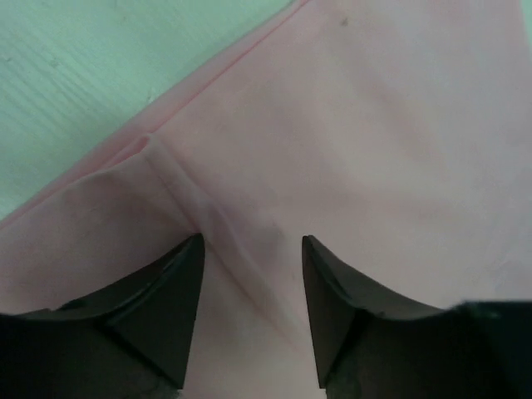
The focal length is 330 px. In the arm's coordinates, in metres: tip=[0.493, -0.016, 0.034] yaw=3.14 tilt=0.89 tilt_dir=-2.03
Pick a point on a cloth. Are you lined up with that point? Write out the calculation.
Cloth: at (362, 125)
Where the gripper would land if it went straight down: (240, 232)
Offset right in the picture ≈ 0.076 m
Offset up in the picture ≈ 0.056 m
Picture right, in the arm's axes = (cos(yaw), sin(yaw)) = (cos(3.14), sin(3.14)) = (-1.000, 0.002)
Picture up, in the arm's axes = (-sin(yaw), cos(yaw)) = (-0.002, -1.000)
Move = offset right * picture right + offset up * picture up = 0.076 * (-1.000, 0.002) + 0.056 * (-0.002, -1.000) = (-0.076, -0.056) m
New position = tip + move = (0.493, -0.016) + (-0.076, -0.056) = (0.417, -0.072) m
Distance to move = sqrt((-0.076)^2 + (-0.056)^2) = 0.094 m
Lined up (within 0.02 m)? 0.094 >= 0.02, so no
